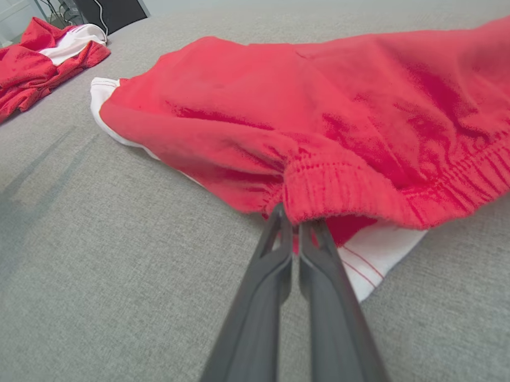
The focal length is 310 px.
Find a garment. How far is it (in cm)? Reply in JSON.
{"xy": [391, 100], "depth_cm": 13.2}
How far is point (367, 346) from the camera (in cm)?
5.5
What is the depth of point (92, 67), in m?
0.403
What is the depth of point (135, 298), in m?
0.164
